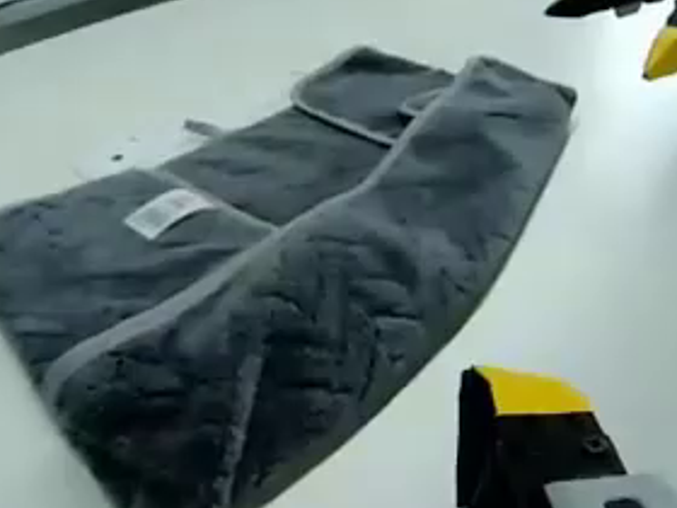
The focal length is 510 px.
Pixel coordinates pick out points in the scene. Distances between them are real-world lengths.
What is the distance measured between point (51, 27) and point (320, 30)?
2.143m

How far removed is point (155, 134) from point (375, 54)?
9.27 inches

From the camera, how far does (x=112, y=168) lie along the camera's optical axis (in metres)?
0.362

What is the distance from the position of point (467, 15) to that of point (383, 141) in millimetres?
461

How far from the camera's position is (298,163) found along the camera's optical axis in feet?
1.173

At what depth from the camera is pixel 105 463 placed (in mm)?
160

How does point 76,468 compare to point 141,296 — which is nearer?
point 76,468

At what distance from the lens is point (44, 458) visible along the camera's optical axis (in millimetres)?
170

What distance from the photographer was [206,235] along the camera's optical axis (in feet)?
0.932

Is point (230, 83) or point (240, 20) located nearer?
point (230, 83)

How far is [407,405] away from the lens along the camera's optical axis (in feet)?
0.667

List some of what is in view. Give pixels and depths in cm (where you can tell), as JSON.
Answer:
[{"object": "white label", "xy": [170, 209], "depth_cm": 30.2}, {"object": "grey towel", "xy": [272, 276], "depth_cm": 20.3}, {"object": "white table", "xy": [658, 373]}]

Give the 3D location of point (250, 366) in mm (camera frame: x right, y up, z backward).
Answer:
(-30, -40, -179)

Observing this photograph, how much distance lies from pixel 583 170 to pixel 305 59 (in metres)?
0.352

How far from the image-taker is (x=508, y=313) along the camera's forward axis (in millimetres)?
240

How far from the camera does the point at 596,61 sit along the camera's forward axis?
528mm

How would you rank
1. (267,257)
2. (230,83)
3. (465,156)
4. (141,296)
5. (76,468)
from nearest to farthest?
(76,468) < (267,257) < (141,296) < (465,156) < (230,83)

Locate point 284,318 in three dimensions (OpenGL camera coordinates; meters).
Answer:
(-0.020, -0.024, -0.192)
